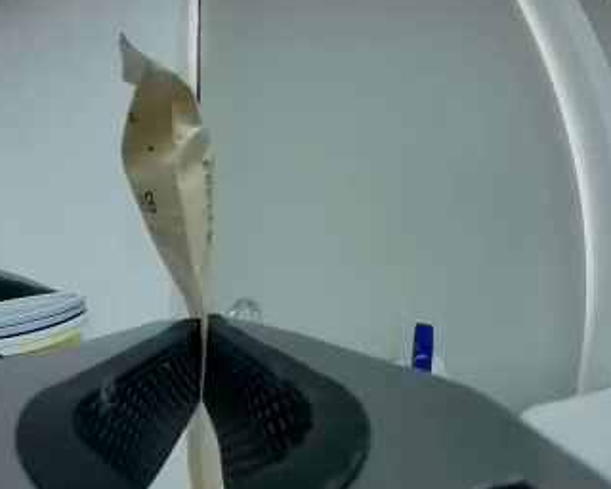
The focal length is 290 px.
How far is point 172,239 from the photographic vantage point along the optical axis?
87mm

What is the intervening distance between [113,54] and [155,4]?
10.39 inches

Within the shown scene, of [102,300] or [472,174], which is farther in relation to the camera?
[472,174]

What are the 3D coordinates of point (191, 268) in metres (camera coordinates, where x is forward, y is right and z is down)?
(0.090, -0.036, 0.009)

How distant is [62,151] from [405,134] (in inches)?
48.38

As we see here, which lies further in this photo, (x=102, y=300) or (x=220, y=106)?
(x=220, y=106)

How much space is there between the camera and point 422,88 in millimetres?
977

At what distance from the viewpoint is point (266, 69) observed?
0.931m

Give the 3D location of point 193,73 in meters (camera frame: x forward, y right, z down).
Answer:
(0.899, -0.393, -0.643)

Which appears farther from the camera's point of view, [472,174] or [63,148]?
[472,174]

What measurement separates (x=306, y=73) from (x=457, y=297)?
0.926 meters

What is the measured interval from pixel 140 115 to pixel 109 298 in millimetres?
895

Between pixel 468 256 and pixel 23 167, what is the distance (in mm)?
1663

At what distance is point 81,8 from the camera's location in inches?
27.77

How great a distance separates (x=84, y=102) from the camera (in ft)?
2.390

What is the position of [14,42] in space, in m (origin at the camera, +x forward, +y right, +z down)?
(0.682, -1.367, -0.942)

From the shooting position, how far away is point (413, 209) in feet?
3.240

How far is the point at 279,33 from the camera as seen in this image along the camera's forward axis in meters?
0.929

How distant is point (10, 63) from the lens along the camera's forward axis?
2.263 ft

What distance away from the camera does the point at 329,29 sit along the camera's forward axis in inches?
37.11

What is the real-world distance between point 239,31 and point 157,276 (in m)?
0.970
